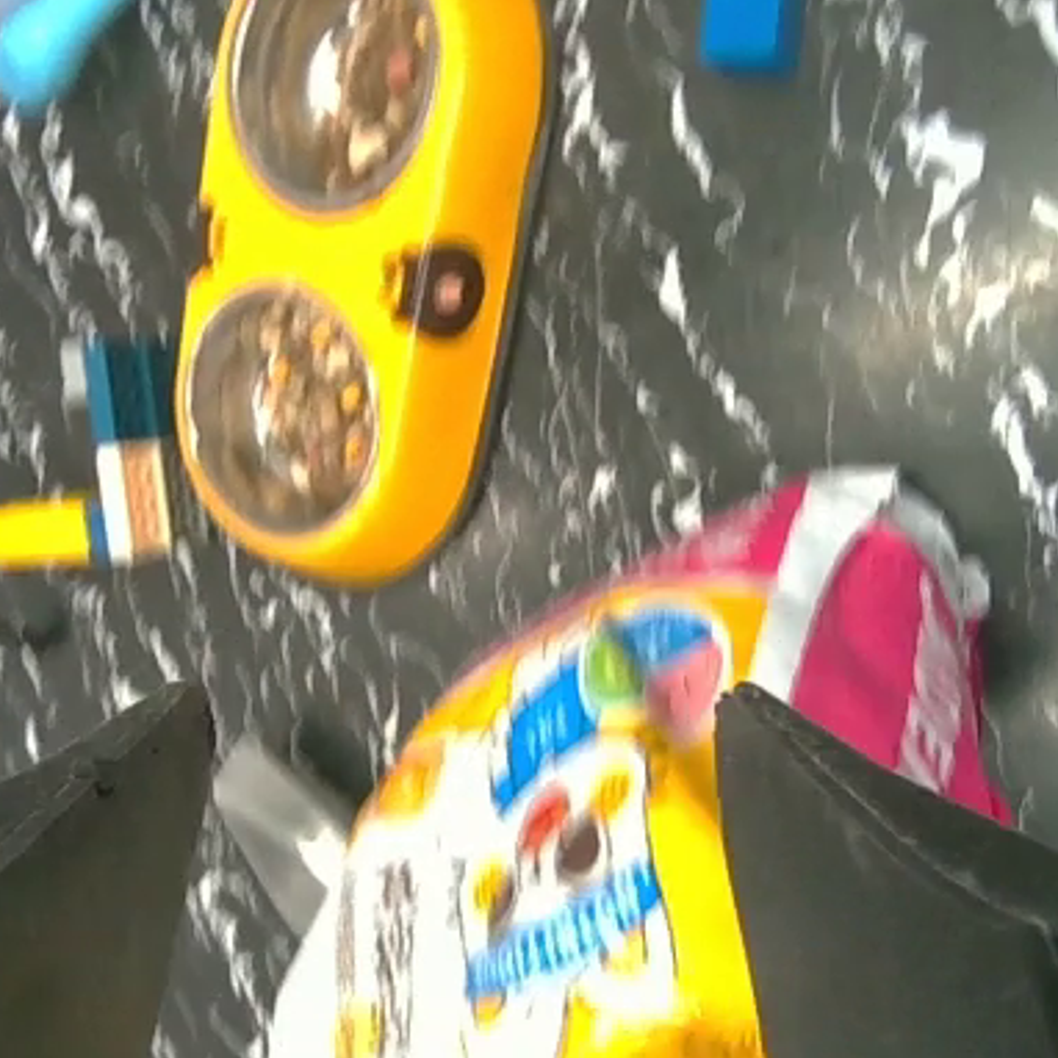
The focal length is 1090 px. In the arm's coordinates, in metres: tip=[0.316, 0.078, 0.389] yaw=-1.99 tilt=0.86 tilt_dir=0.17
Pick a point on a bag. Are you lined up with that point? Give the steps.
Bag: at (513, 1012)
Where the gripper would land, going straight down: (950, 475)
Error right in the picture ≈ -0.082 m
Error up in the picture ≈ -0.159 m
Picture right, in the arm's axes = (cos(yaw), sin(yaw)) = (cos(-1.99), sin(-1.99)) = (-0.407, -0.913)
Picture up, in the arm's axes = (-sin(yaw), cos(yaw)) = (0.913, -0.407)
Move = error right × picture right + error up × picture up = -0.082 × (-0.407, -0.913) + (-0.159) × (0.913, -0.407) = (-0.112, 0.140) m
Target = tip + move = (0.316, 0.078) + (-0.112, 0.140) = (0.204, 0.218) m
Length of the move = √((-0.112)² + 0.140²) = 0.179 m
Lined up (within 0.02 m)? 0.179 ≥ 0.02, so no
